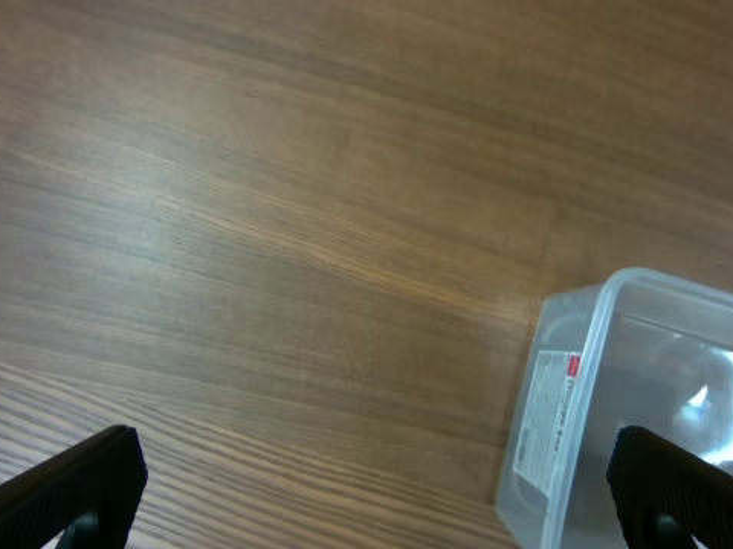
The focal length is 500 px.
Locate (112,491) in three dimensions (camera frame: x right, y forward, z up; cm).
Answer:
(-4.4, 8.6, -3.8)

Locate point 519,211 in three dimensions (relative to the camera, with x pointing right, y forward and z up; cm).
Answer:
(11.2, 35.9, 4.6)

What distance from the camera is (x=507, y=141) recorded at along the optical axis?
362 mm

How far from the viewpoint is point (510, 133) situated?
0.363m

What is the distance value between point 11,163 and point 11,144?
0.043 ft

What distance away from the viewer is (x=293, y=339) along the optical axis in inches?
13.12

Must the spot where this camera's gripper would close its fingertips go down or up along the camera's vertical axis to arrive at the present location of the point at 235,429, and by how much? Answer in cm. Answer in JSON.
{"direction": "down", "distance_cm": 6.7}

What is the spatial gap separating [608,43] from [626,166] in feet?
0.324

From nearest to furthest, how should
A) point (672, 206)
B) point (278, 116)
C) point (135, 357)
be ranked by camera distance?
point (135, 357), point (278, 116), point (672, 206)

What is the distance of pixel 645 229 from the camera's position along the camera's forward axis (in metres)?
0.369

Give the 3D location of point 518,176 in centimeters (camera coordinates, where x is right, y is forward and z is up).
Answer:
(11.2, 36.1, 7.2)

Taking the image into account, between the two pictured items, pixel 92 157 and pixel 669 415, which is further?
pixel 669 415

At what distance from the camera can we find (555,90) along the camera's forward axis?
370 mm

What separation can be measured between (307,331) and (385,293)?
0.059 meters

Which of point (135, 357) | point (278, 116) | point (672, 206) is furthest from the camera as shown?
point (672, 206)

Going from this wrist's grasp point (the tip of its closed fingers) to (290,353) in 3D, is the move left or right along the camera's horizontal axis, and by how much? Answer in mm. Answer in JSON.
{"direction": "left", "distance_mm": 52}

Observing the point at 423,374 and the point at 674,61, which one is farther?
the point at 674,61

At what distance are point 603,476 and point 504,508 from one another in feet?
0.276

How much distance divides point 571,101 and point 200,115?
271 mm

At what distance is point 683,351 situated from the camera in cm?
36.4

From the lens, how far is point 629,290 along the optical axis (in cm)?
29.2

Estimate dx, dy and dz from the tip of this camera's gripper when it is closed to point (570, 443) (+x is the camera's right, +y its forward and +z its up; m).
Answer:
(0.102, 0.154, -0.052)

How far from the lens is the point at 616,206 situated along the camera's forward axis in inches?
14.48

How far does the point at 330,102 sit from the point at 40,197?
20.0cm

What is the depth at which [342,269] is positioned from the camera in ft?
1.118

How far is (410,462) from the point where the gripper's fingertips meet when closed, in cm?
25.9

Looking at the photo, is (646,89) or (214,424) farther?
(646,89)
